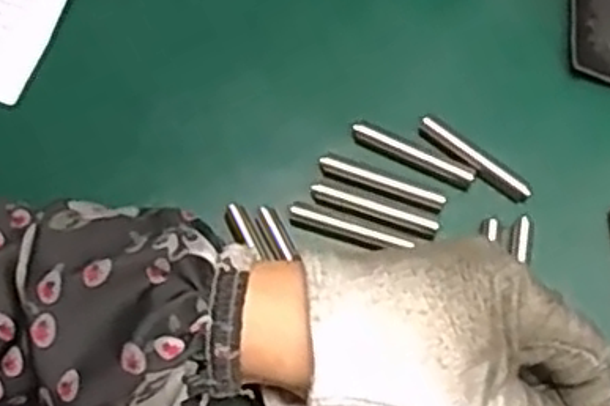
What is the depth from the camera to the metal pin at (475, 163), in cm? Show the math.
Edges: (419, 121), (528, 198)
Real size across the view ≈ 4.9 cm
Apparent size = √((528 - 419)² + (198 - 121)²) = 133 px
Focal length ≈ 920 px
Depth = focal length × real size / apparent size = 920 × 4.9 / 133 = 33.9 cm
